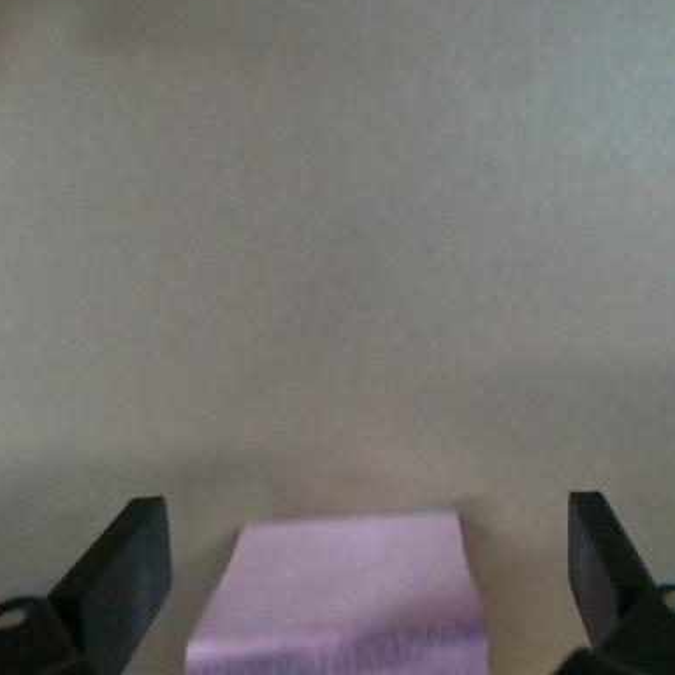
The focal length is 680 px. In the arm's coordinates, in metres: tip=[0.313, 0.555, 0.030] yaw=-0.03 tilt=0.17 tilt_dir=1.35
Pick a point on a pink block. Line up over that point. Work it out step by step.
Pink block: pixel (345, 589)
Where the gripper would land: (375, 468)
Offset right in the image ≈ -0.006 m
Offset up in the image ≈ -0.019 m
Image right, in the arm's axes = (cos(yaw), sin(yaw)) = (cos(-0.03), sin(-0.03)) = (1.000, -0.030)
Image up, in the arm's axes = (-sin(yaw), cos(yaw)) = (0.030, 1.000)
Move = offset right × image right + offset up × image up = -0.006 × (1.000, -0.030) + (-0.019) × (0.030, 1.000) = (-0.007, -0.019) m
Target = tip + move = (0.313, 0.555) + (-0.007, -0.019) = (0.306, 0.536) m
Distance to move = √((-0.007)² + (-0.019)²) = 0.02025 m
Lined up before moving (within 0.02 m)? 0.02025 ≥ 0.02, so no
